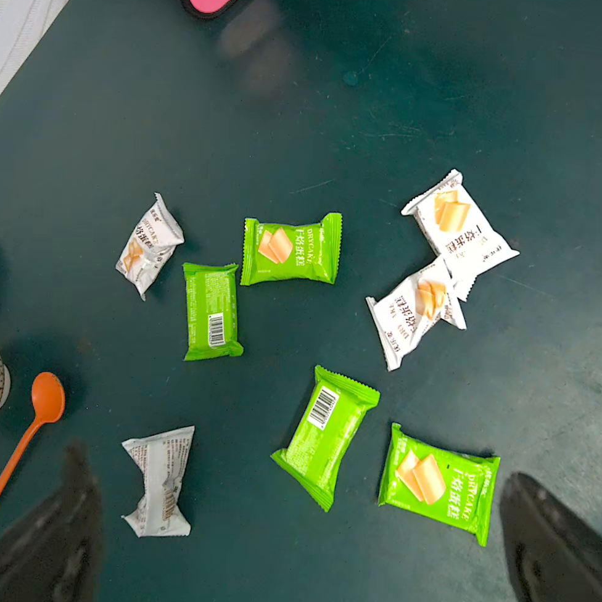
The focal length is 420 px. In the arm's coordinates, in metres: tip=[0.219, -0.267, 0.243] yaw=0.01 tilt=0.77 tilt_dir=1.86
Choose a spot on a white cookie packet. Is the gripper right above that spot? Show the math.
White cookie packet: at (405, 314)
Spot straight below the gripper: (381, 416)
Gap right in the picture ≈ 0.023 m
Gap up in the picture ≈ 0.069 m
Picture right, in the arm's axes = (cos(yaw), sin(yaw)) = (cos(0.01), sin(0.01)) = (1.000, 0.010)
Picture up, in the arm's axes = (-sin(yaw), cos(yaw)) = (-0.010, 1.000)
Move = gap right × picture right + gap up × picture up = 0.023 × (1.000, 0.010) + 0.069 × (-0.010, 1.000) = (0.022, 0.069) m
Goal = tip + move = (0.219, -0.267) + (0.022, 0.069) = (0.241, -0.198) m
Distance to move = √(0.022² + 0.069²) = 0.072 m
Lined up (within 0.02 m)? 0.072 ≥ 0.02, so no
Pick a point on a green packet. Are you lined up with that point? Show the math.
Green packet: at (339, 402)
Spot straight below the gripper: (381, 416)
Gap right in the picture ≈ -0.029 m
Gap up in the picture ≈ 0.010 m
Picture right, in the arm's axes = (cos(yaw), sin(yaw)) = (cos(0.01), sin(0.01)) = (1.000, 0.010)
Picture up, in the arm's axes = (-sin(yaw), cos(yaw)) = (-0.010, 1.000)
Move = gap right × picture right + gap up × picture up = -0.029 × (1.000, 0.010) + 0.010 × (-0.010, 1.000) = (-0.029, 0.010) m
Goal = tip + move = (0.219, -0.267) + (-0.029, 0.010) = (0.190, -0.257) m
Distance to move = √((-0.029)² + 0.010²) = 0.031 m
Lined up (within 0.02 m)? 0.031 ≥ 0.02, so no
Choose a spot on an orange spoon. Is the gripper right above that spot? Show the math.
Orange spoon: at (47, 394)
Spot straight below the gripper: (381, 416)
Gap right in the picture ≈ -0.292 m
Gap up in the picture ≈ 0.013 m
Picture right, in the arm's axes = (cos(yaw), sin(yaw)) = (cos(0.01), sin(0.01)) = (1.000, 0.010)
Picture up, in the arm's axes = (-sin(yaw), cos(yaw)) = (-0.010, 1.000)
Move = gap right × picture right + gap up × picture up = -0.292 × (1.000, 0.010) + 0.013 × (-0.010, 1.000) = (-0.292, 0.010) m
Goal = tip + move = (0.219, -0.267) + (-0.292, 0.010) = (-0.073, -0.257) m
Distance to move = √((-0.292)² + 0.010²) = 0.292 m
Lined up (within 0.02 m)? 0.292 ≥ 0.02, so no
